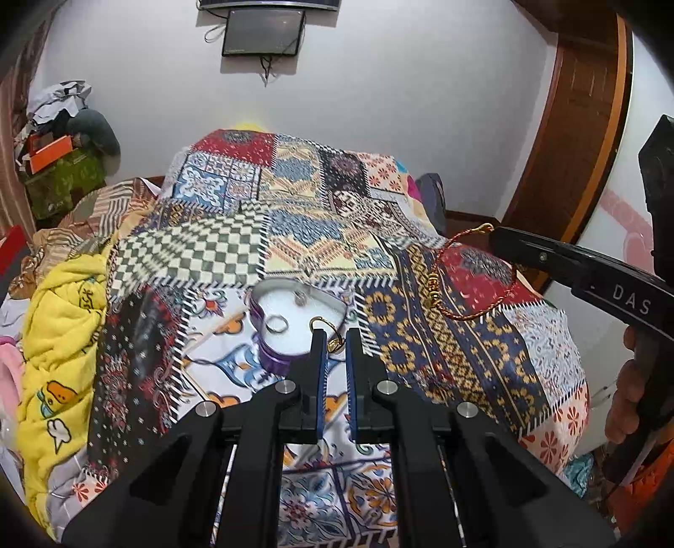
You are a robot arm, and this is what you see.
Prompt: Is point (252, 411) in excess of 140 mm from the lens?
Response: No

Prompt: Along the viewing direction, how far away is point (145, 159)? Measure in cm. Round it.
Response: About 115 cm.

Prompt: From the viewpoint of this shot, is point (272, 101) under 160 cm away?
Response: Yes

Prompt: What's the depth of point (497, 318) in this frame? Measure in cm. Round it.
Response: 28 cm.

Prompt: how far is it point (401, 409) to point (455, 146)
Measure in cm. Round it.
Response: It's about 192 cm.

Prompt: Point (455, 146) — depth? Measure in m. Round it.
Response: Approximately 1.55 m.

